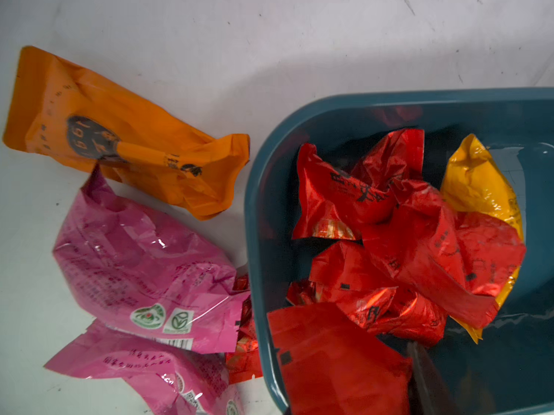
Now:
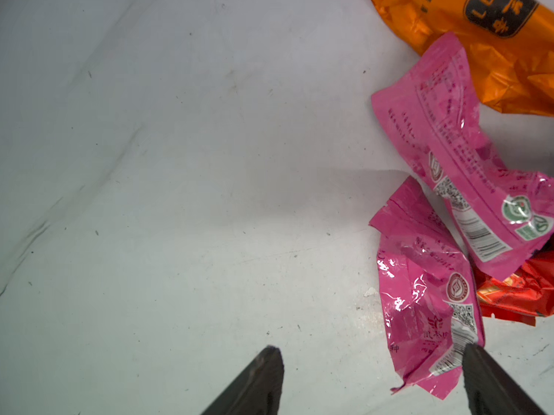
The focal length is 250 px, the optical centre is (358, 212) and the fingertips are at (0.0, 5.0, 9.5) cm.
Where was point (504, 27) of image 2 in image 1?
[110, 157]
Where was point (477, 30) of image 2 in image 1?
[101, 160]
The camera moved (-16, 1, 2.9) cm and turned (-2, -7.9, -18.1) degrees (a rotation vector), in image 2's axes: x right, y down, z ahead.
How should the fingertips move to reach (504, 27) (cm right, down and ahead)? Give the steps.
Same point in image 1: (110, 157)
Lens distortion: small
Without the rotation = (110, 157) rotated by (2, 7.9, 18.1) degrees = (194, 92)
Disparity in x = 194 - 504 = -310 px
Pixels from centre = 194 - 358 = -164 px
Depth = (focal length * move right - pixels from centre * move ahead) / disparity = (250 * (-16) - (-164) * 2.9) / (-310) = (-4000 - (-475.6)) / (-310) = -3524.4 / (-310) = 11.4 cm
Right of the camera ~ 6.7 cm
Down from the camera ~ -8.0 cm
Offset = (right, down, depth) - fingertips = (6.7, -8.0, 11.4) - (0.0, 5.0, 9.5) = (6.7, -13.0, 1.9) cm
Between the fingers? no
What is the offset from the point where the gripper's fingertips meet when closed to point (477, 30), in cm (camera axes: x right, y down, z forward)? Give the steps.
Same point in image 1: (101, 160)
Lens distortion: small
Without the rotation = (101, 160) rotated by (2, 7.9, 18.1) degrees = (186, 93)
Disparity in x = 186 - 477 = -291 px
Pixels from centre = 186 - 358 = -172 px
Depth = (focal length * move right - pixels from centre * move ahead) / disparity = (250 * (-16) - (-172) * 2.9) / (-291) = (-4000 - (-498.8)) / (-291) = -3501.2 / (-291) = 12.0 cm
Right of the camera ~ 5.7 cm
Down from the camera ~ -8.2 cm
Offset = (right, down, depth) - fingertips = (5.7, -8.2, 12.0) - (0.0, 5.0, 9.5) = (5.7, -13.2, 2.5) cm
Between the fingers? no
